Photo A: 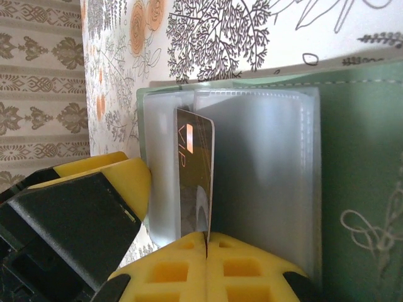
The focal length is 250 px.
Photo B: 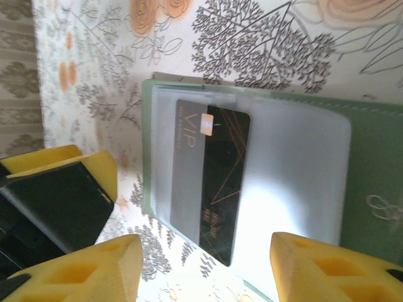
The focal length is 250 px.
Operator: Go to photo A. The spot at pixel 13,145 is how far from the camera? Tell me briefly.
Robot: It's 50.0 cm away.
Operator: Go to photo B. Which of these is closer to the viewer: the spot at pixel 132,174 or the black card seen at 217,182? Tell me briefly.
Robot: I'd say the black card seen at 217,182.
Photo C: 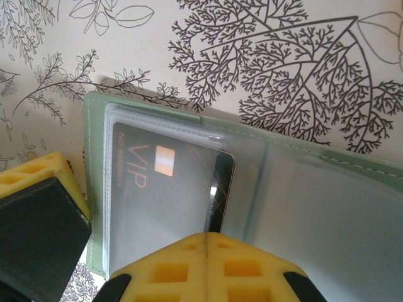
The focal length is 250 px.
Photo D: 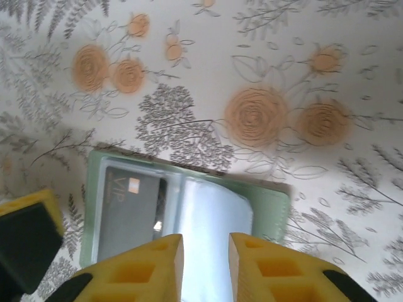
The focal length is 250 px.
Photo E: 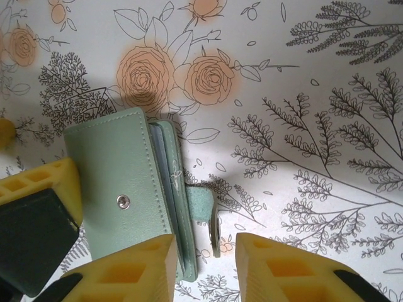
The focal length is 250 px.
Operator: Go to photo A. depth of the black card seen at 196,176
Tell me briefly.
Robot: I'd say 10.8 cm.
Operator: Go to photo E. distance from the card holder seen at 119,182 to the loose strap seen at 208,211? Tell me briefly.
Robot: They're about 5.5 cm apart.
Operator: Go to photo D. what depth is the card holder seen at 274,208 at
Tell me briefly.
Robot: Looks like 16.2 cm.
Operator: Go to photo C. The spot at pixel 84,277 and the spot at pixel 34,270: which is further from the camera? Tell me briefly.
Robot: It's the spot at pixel 84,277.
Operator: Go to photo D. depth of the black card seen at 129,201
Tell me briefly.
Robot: It's about 18.8 cm away.
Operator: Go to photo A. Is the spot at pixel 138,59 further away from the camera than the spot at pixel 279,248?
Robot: yes
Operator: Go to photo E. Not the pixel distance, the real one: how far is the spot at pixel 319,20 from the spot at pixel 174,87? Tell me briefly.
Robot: roughly 7.9 cm
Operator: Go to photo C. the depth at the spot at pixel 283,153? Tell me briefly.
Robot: Its depth is about 8.1 cm.
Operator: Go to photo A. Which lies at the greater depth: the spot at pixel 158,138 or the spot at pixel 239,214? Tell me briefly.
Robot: The spot at pixel 158,138 is further.
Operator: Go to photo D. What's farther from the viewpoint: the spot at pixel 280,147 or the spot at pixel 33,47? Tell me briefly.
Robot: My answer is the spot at pixel 33,47.
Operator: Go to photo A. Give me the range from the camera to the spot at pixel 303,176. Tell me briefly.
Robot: 6.9 cm or so.
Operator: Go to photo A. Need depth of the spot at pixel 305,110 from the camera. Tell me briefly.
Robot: I'd estimate 6.6 cm.
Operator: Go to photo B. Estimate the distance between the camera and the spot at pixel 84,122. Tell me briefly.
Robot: That's 29.7 cm.
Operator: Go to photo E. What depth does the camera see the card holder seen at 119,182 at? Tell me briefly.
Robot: It's 14.4 cm away.
